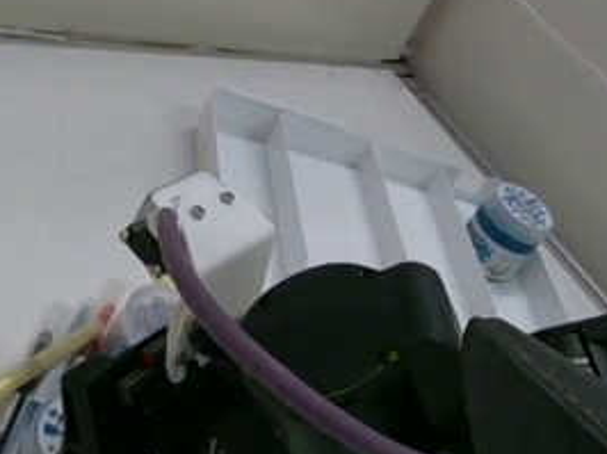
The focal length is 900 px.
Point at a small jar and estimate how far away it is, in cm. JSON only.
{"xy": [510, 224], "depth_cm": 79.7}
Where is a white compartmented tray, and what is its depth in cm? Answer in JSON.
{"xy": [347, 199], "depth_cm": 83.1}
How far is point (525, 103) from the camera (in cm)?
103.0
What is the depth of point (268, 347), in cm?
29.2
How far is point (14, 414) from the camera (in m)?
0.515
